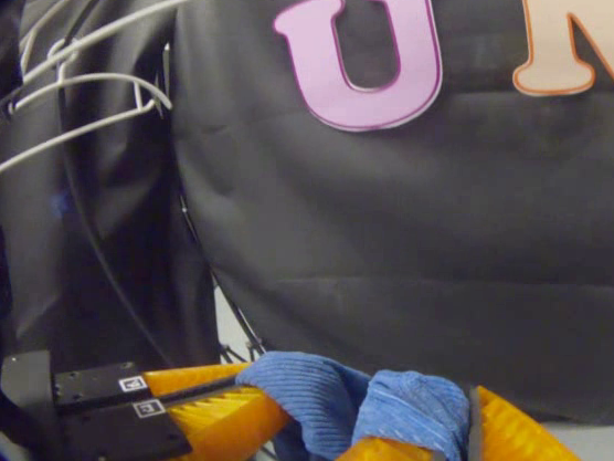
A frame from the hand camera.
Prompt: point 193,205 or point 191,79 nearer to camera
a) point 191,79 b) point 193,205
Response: a

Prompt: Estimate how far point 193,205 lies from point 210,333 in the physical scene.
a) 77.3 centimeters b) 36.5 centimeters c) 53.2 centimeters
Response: b

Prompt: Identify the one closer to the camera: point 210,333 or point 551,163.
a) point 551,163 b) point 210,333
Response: a

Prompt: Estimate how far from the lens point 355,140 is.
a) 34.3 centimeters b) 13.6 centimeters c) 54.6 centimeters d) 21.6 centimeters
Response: c

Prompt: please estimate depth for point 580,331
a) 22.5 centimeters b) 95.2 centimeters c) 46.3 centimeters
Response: c

